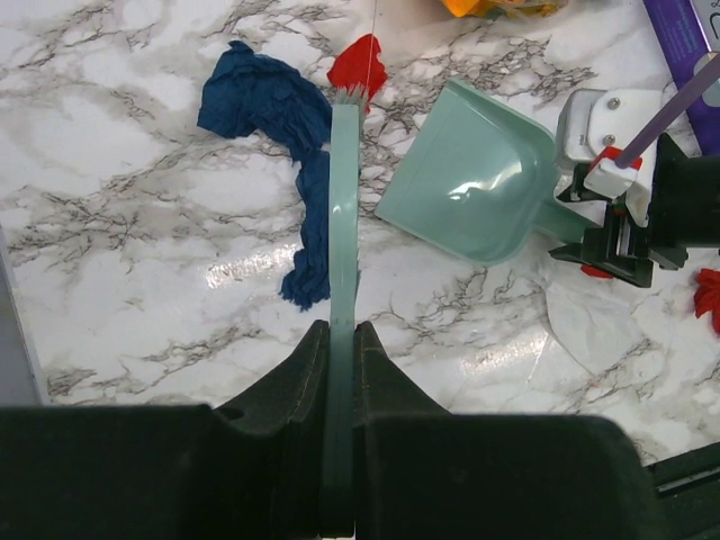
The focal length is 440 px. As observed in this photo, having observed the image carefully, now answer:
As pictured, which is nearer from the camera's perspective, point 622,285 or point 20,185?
point 20,185

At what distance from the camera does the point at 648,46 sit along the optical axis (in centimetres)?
42.4

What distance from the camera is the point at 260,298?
0.385 metres

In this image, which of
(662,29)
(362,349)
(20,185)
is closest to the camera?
(362,349)

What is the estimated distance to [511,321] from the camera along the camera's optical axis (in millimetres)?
408

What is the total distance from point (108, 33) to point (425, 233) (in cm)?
32.4

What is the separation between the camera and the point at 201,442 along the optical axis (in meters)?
0.034

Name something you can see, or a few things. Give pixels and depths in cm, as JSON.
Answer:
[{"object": "red scrap", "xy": [360, 62], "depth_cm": 39.0}, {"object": "green brush", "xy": [345, 203], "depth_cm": 14.9}, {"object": "crumpled dark blue scrap", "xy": [264, 101], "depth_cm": 37.8}, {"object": "table", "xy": [136, 282], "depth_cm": 37.5}, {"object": "dustpan", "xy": [473, 181], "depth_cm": 40.4}]

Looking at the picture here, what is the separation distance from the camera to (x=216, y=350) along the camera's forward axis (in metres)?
0.381

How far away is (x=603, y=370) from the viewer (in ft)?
1.365

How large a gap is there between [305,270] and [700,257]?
1.259 feet

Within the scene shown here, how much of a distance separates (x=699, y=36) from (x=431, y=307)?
341 millimetres

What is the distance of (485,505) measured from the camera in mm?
30

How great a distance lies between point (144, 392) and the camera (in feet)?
1.230

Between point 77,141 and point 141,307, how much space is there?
0.151 metres

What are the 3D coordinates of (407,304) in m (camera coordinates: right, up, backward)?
(0.040, -0.026, -0.398)

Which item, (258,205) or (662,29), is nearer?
(258,205)

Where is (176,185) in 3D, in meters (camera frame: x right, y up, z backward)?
(-0.161, 0.078, -0.378)
